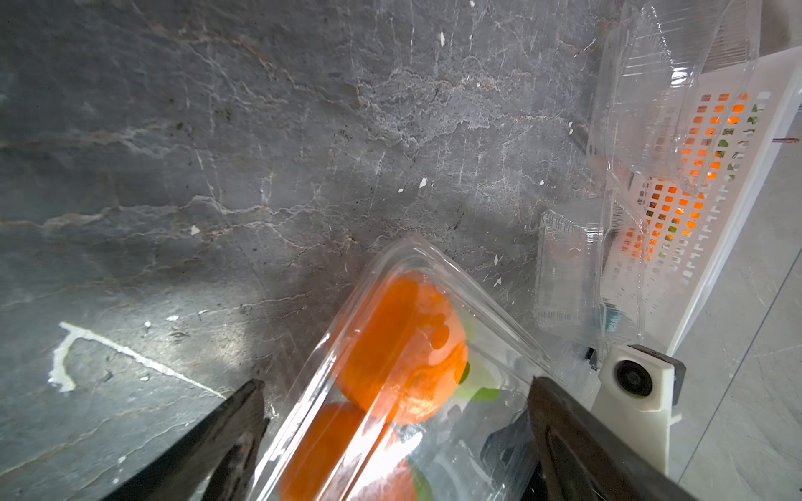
From the tips of the fingers, how far forward along the approach axis is the white basket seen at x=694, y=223?
=> Around 22.7 centimetres
Check whether the white basket lies right of the TCP. (yes/no)
=> Yes
